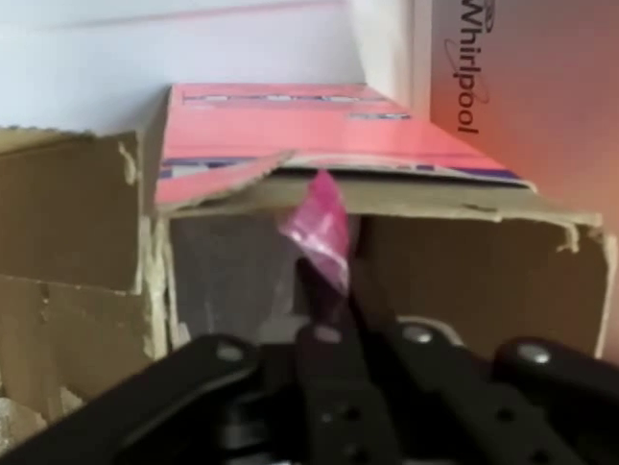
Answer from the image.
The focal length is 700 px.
1. I'd like the distance from the camera to the spot at pixel (110, 252).
roughly 0.152 meters
2. What's the z-distance of the spot at pixel (595, 266) from the camera?
roughly 0.170 meters
3. what is distance of the spot at pixel (584, 25) to the camera
roughly 0.282 meters
4. camera-to-spot at pixel (239, 61) minus camera-to-spot at pixel (580, 89)?
roughly 0.059 meters
5. Say which is nearer to the lens: the spot at pixel (340, 55) or the spot at pixel (318, 310).
the spot at pixel (318, 310)
6. Any idea how far the spot at pixel (595, 266) is from the spot at pixel (584, 25)?
roughly 0.145 meters
